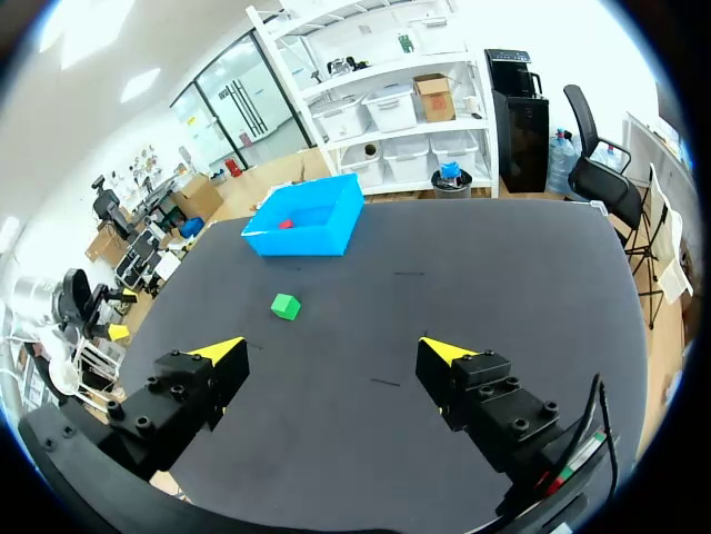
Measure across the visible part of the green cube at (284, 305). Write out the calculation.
Actual size ≈ 4.4 cm
Edges: (273, 300), (298, 313)
Apparent size = sqrt((298 - 273)^2 + (313 - 300)^2) = 28 px
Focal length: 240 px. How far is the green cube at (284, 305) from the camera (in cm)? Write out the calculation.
Distance from the camera = focal length * actual size / apparent size = 240 * 4.4 / 28 = 37.7 cm
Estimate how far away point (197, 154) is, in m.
3.990
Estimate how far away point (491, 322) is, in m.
0.237
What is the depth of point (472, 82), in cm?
108.5
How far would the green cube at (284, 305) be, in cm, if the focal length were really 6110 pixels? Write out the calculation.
Distance from the camera = focal length * actual size / apparent size = 6110 * 4.4 / 28 = 960.1 cm
